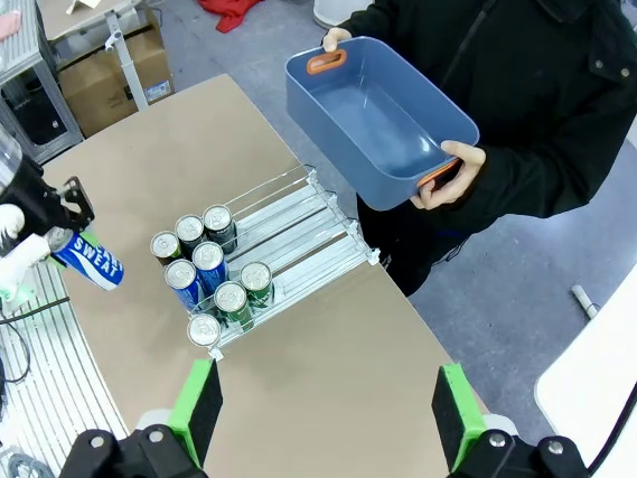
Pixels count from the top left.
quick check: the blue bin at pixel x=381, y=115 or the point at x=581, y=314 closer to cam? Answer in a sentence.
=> Of the blue bin at pixel x=381, y=115 and the point at x=581, y=314, the camera is closer to the blue bin at pixel x=381, y=115.
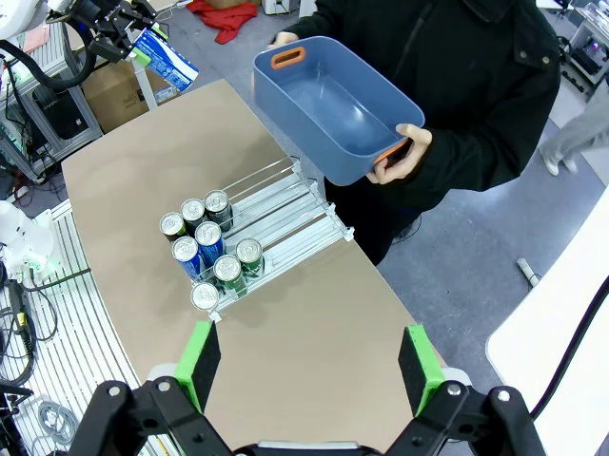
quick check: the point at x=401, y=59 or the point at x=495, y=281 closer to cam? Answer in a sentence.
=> Of the point at x=401, y=59 and the point at x=495, y=281, the camera is closer to the point at x=401, y=59.
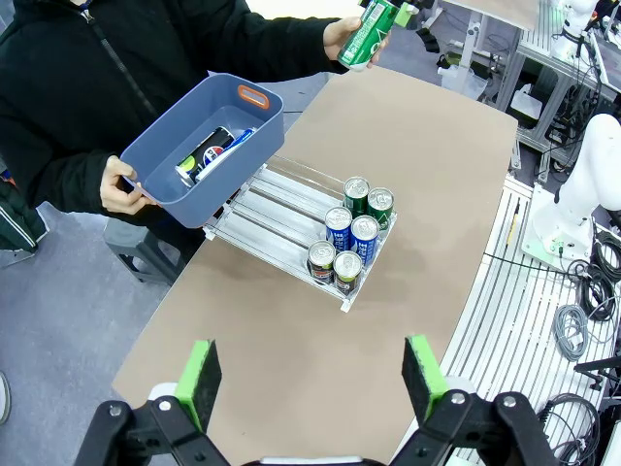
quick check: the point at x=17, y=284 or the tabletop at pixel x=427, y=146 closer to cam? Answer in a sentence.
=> Of the point at x=17, y=284 and the tabletop at pixel x=427, y=146, the camera is closer to the tabletop at pixel x=427, y=146.
